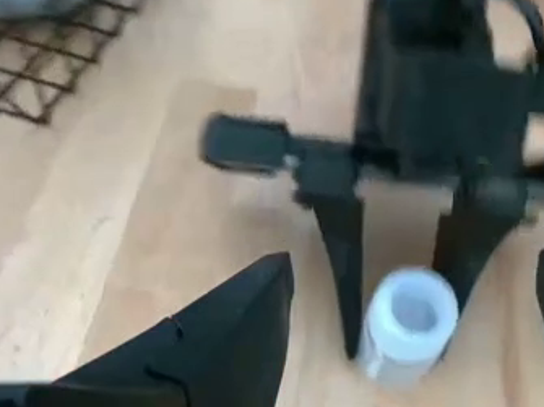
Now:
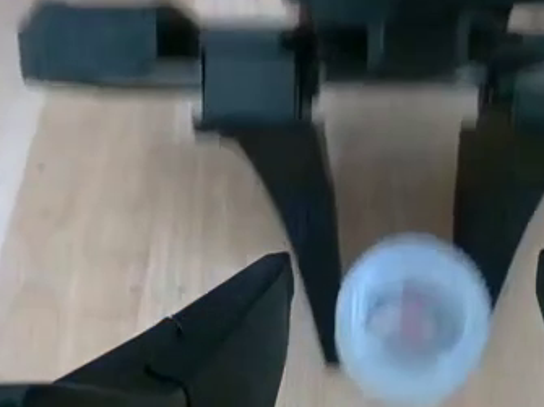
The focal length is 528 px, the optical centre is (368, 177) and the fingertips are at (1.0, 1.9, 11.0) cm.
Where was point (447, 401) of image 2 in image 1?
[408, 393]
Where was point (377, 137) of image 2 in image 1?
[384, 215]
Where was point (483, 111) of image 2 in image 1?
[456, 202]
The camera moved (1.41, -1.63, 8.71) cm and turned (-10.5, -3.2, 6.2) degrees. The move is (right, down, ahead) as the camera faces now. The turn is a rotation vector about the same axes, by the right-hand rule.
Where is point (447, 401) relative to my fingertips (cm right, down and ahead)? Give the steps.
In image 1: (408, 393)
Lens distortion: small
Corrected for the turn = (408, 393) rotated by (10.5, 3.2, -6.2) degrees = (452, 281)
Disparity in y = 281 - 401 = -120 px
Pixels from centre = 281 - 177 = 104 px
Depth = (focal length * move down - pixels from centre * move ahead) / disparity = (528 * (-1.63) - 104 * 8.71) / (-120) = (-860.64 - 905.84) / (-120) = -1766.48 / (-120) = 14.7 cm
Right of the camera = (x - centre x) * depth / focal length = (447 - 368) * 14.7 / 528 = 2.2 cm
Down from the camera = (y - centre y) * depth / focal length = (401 - 177) * 14.7 / 528 = 6.2 cm
From the fingertips = (right, down, depth) - fingertips = (2.2, 6.2, 14.7) - (1.0, 1.9, 11.0) = (1.2, 4.3, 3.7) cm
Would the fingertips close on that exact spot? no
